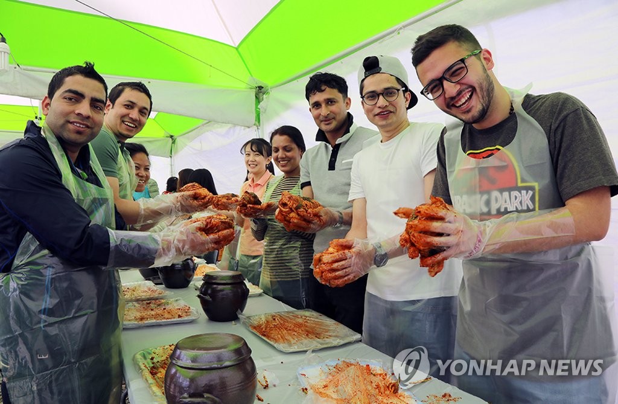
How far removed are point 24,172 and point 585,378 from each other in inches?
90.3

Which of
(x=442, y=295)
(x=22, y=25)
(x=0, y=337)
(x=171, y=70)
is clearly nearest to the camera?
(x=0, y=337)

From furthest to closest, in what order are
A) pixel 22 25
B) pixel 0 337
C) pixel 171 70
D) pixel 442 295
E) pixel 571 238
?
pixel 171 70
pixel 22 25
pixel 442 295
pixel 0 337
pixel 571 238

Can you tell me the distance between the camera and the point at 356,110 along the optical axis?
3.73 meters

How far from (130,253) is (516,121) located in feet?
5.69

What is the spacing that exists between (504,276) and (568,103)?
695 mm

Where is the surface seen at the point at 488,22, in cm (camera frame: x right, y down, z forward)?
(115, -115, 248)

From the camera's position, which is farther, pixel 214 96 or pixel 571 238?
pixel 214 96

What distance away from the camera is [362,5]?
3174 mm

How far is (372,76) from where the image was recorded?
7.72 feet

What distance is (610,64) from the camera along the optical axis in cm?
201

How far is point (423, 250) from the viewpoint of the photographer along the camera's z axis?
1391 millimetres

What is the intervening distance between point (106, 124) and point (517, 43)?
9.94 feet

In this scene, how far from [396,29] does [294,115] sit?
194 cm

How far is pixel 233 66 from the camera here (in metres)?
5.21

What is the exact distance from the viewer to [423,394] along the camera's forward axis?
1.34m

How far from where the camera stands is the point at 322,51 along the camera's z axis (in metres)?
3.86

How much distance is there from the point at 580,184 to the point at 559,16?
136cm

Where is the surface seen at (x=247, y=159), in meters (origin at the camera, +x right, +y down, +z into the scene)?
(-0.76, -0.52, 4.77)

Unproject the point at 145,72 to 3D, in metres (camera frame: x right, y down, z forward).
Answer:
(-2.08, -1.64, 4.92)

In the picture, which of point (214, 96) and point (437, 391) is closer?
point (437, 391)

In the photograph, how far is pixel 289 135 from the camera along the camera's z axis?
3.52 meters

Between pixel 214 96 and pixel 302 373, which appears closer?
pixel 302 373
